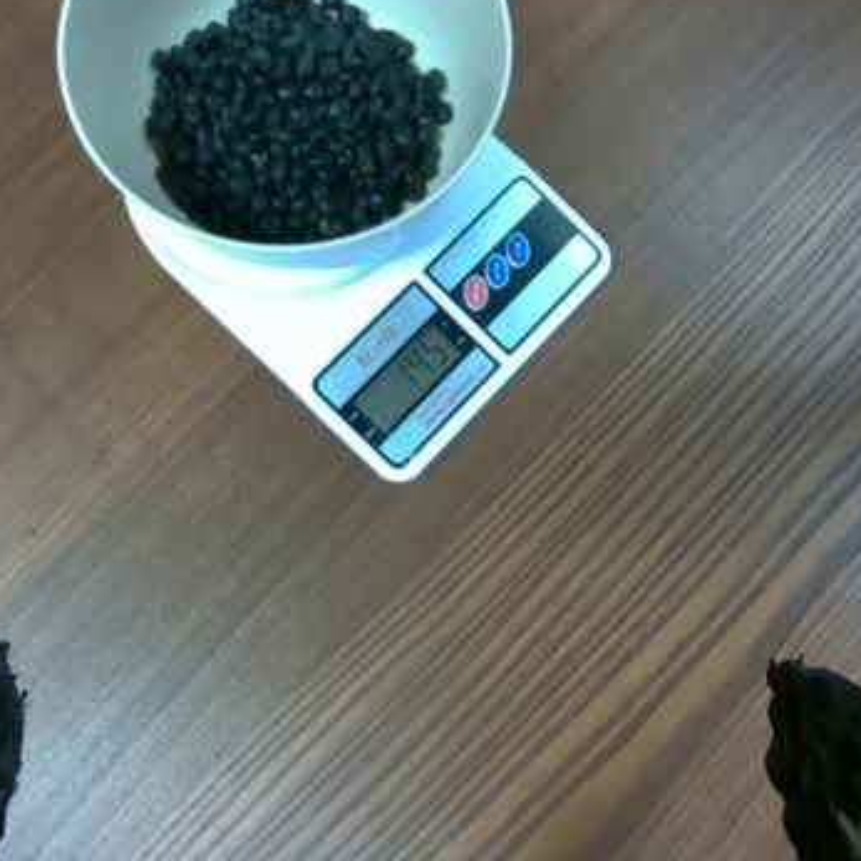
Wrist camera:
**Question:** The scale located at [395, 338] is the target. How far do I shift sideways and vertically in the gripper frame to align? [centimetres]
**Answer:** Left by 0.7 centimetres / down by 5.6 centimetres

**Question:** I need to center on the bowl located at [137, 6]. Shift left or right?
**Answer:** Left

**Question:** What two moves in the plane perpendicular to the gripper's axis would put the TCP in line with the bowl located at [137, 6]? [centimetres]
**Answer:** Left by 11.1 centimetres / up by 7.9 centimetres

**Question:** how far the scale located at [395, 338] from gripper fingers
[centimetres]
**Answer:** 27.5 centimetres

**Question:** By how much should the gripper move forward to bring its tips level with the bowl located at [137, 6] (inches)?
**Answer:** 11.5 inches

